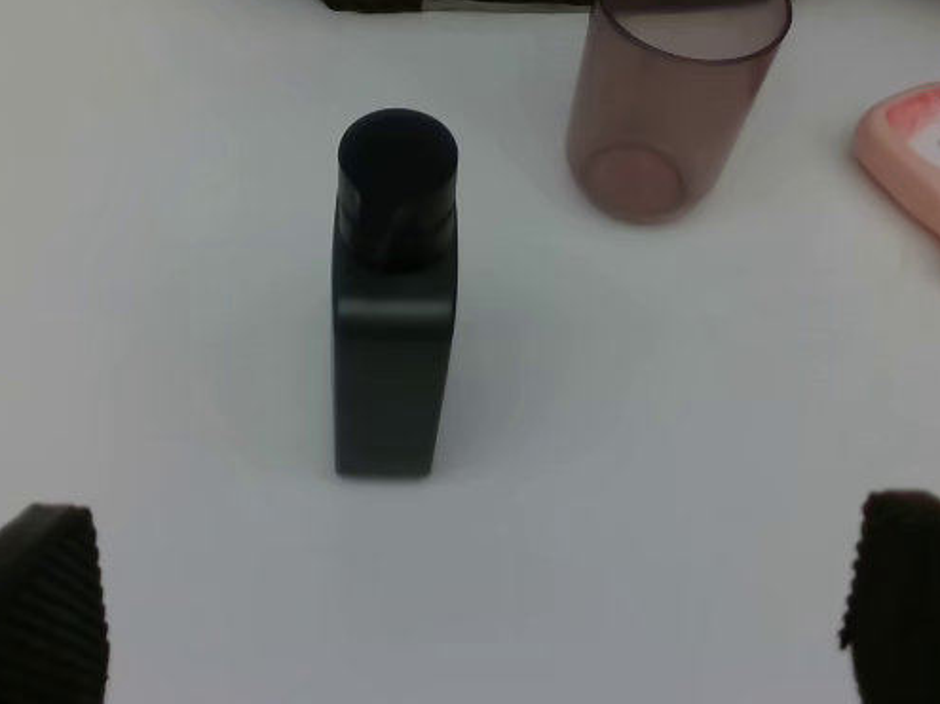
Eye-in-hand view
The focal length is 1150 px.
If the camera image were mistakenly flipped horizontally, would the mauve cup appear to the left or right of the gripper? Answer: Left
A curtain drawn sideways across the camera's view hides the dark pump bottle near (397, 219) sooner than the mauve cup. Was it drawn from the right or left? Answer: Left
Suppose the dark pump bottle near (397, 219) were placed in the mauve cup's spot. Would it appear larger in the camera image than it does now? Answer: No
